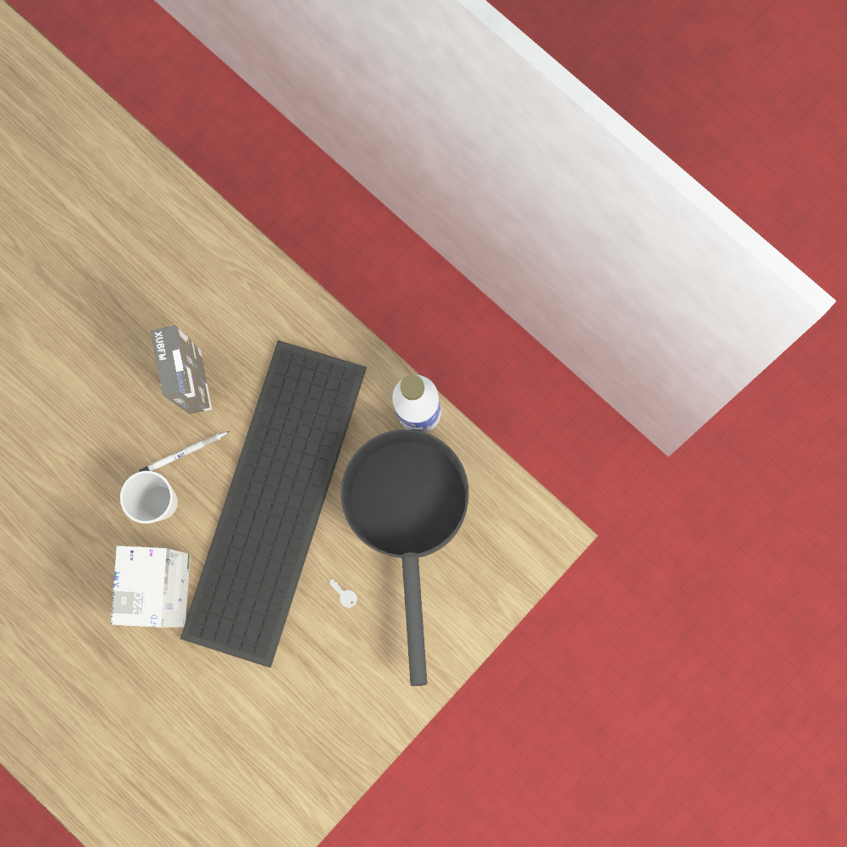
**Question:** How far is the box at (150, 587) from where the picture was taken? Answer in feet. A rough figure will do.
**Answer:** 6 feet.

**Question:** Quick check: how far is the key at (345, 595) from the box at (150, 587)? Answer in feet. A rough figure will do.
**Answer:** Around 1 foot, point to point.

**Question:** Give an estimate of the distance between the bottle at (417, 403) and the point at (469, 409). Answer in feet. A rough figure will do.
**Answer:** Just about 3 feet.

**Question:** Which is further off, the bottle at (417, 403) or the point at (663, 766)?
**Answer:** the point at (663, 766)

**Question:** Is the key at (345, 595) nearer to the point the photo was taken from than the point at (819, 207)? (Y/N)
**Answer:** Y

**Question:** How far apart, point to point, are the point at (245, 514) and the point at (663, 766)? Answer in feet. A rough figure will do.
**Answer:** About 3 feet, straight-line.

**Question:** closest to cam between the point at (469, 409) and the point at (418, 663)?
**Answer:** The nearer one is the point at (418, 663).

